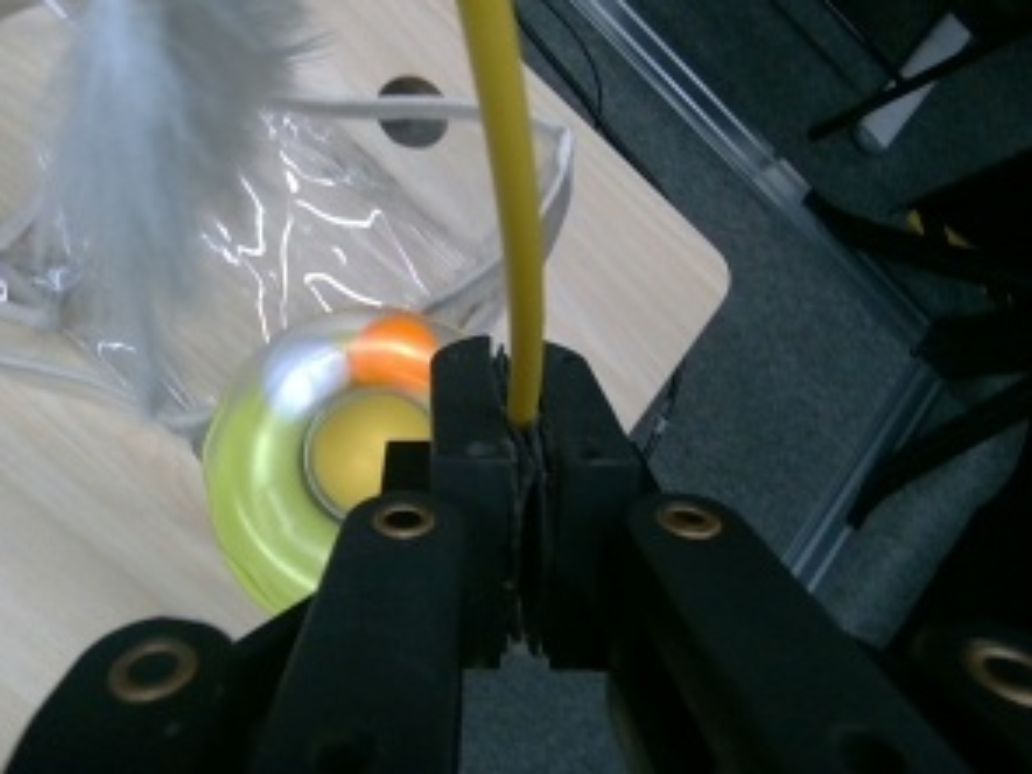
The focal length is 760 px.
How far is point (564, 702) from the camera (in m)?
1.146
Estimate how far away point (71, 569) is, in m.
0.416
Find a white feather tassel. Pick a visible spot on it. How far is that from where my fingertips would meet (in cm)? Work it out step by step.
Where the fingertips would meet: pixel (496, 397), depth ≈ 11.2 cm
White feather tassel: pixel (194, 40), depth ≈ 45.9 cm
Forward = object depth - fingertip depth = 45.9 - 11.2 = 34.7 cm
Right of the fingertips ≈ -15.5 cm
Down from the fingertips ≈ -19.6 cm
Distance = √(forward² + right² + down²) = √(34.7² + (-15.5)² + (-19.6)²) = 42.8 cm
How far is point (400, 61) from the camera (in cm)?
50.1
